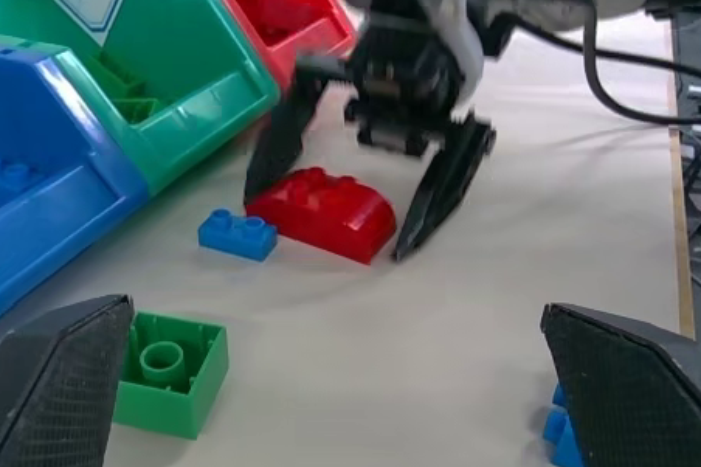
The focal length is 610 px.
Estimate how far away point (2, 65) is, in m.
0.245
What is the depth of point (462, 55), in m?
0.254
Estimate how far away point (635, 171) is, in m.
0.316
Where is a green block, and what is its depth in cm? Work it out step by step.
Location: (174, 376)
Edge pixels: (162, 431), (185, 320)
Size in pixels = sqrt((185 - 162)^2 + (431 - 320)^2) = 113 px
True size: about 3.5 cm
Distance from the camera = focal length * true size / size in pixels = 610 * 3.5 / 113 = 18.9 cm
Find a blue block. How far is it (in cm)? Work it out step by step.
Location: (242, 236)
Edge pixels: (201, 224), (275, 244)
Size in pixels = sqrt((275 - 201)^2 + (244 - 224)^2) = 77 px
True size: about 3.4 cm
Distance from the camera = focal length * true size / size in pixels = 610 * 3.4 / 77 = 26.9 cm
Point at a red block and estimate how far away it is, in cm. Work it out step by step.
Location: (332, 213)
Edge pixels: (271, 190), (394, 233)
Size in pixels = sqrt((394 - 271)^2 + (233 - 190)^2) = 130 px
True size: about 5.7 cm
Distance from the camera = focal length * true size / size in pixels = 610 * 5.7 / 130 = 26.7 cm
